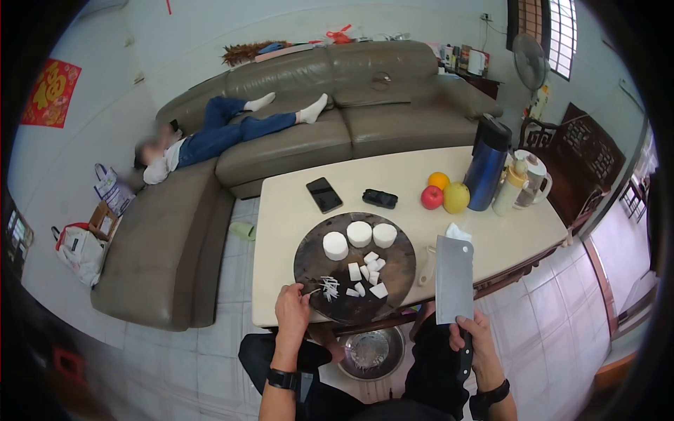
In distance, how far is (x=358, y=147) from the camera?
112.5 cm

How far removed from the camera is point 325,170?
802mm

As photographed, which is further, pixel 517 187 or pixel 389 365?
pixel 389 365

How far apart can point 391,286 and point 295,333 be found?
0.243 meters

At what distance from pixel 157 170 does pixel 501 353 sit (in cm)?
237.3

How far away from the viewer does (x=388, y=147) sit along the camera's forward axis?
1117mm

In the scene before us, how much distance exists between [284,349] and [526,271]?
1.121 metres

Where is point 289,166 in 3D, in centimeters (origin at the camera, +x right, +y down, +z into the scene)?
(-24.2, -29.4, 109.6)

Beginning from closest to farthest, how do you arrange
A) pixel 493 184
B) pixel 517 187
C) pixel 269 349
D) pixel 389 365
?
pixel 269 349, pixel 517 187, pixel 493 184, pixel 389 365

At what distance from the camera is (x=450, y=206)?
622 mm

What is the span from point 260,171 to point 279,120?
36.6cm

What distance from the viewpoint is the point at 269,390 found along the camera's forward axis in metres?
0.295

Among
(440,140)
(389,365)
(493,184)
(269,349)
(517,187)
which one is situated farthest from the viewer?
(440,140)

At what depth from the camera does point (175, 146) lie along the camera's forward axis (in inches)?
48.19

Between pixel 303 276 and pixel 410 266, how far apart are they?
10.62 inches

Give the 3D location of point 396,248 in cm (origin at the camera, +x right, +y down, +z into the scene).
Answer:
(16.0, 7.1, 55.2)

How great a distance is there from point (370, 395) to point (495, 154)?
100.6cm

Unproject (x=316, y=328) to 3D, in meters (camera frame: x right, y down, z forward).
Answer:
(-0.074, 0.407, 0.753)

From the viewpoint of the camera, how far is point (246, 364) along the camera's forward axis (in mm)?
358

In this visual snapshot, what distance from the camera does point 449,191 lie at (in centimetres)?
60.3

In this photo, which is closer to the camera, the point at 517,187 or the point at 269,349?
the point at 269,349

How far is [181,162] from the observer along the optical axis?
1177mm

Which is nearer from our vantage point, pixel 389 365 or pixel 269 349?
pixel 269 349
